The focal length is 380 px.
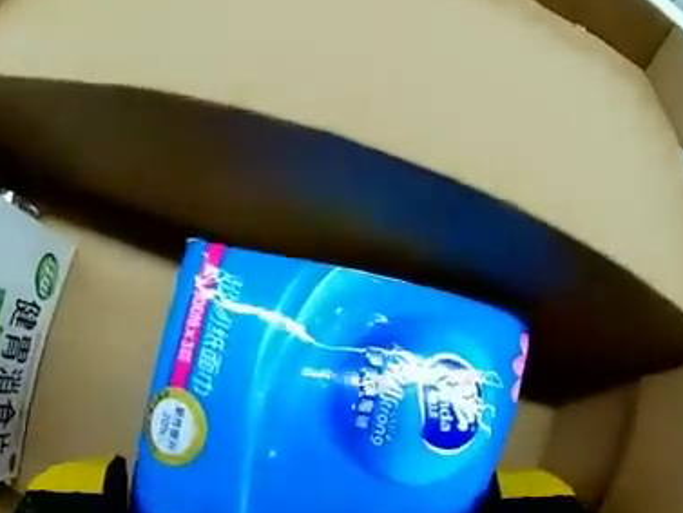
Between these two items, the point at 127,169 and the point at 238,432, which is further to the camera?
the point at 127,169

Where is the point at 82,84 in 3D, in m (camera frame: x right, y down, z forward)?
(-0.058, -0.043, 0.068)

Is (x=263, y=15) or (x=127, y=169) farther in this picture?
(x=127, y=169)

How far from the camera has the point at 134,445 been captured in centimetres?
12.1

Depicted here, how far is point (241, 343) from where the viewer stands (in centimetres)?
8.3

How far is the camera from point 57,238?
127mm

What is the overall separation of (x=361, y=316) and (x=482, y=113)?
0.182ft

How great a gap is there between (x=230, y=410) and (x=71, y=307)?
0.358 feet

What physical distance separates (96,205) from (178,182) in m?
0.08

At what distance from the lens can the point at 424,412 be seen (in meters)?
0.08

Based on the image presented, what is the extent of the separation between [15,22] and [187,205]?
0.334 ft

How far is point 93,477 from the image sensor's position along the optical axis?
0.232ft

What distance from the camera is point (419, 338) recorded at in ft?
0.29

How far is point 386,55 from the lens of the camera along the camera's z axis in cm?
8.2

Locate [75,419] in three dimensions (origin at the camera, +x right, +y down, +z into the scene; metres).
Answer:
(-0.110, 0.067, 0.120)

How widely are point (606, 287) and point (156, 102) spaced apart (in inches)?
4.29

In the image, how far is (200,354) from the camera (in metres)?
0.08

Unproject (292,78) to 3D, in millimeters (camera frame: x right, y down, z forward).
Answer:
(-9, -37, 73)

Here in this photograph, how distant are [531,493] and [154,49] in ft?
0.47

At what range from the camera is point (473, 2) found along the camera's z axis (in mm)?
111
